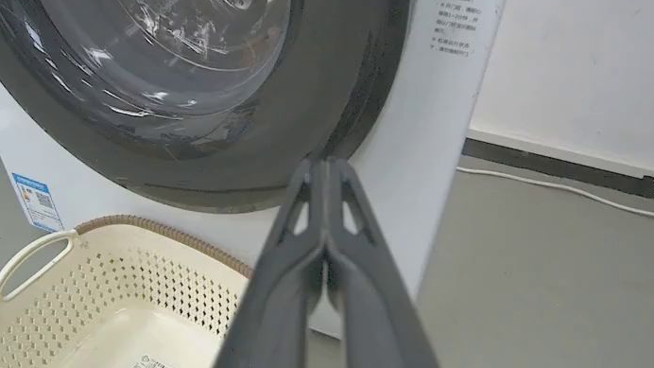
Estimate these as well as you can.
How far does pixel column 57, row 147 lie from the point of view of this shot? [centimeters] It's 59.1 cm away.
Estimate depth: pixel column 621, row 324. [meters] Pixel column 621, row 324 sits about 0.718 m away.
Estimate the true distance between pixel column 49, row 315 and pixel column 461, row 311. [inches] I get 22.4 in.
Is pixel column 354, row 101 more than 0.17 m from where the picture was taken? yes
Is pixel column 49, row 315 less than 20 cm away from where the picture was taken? no
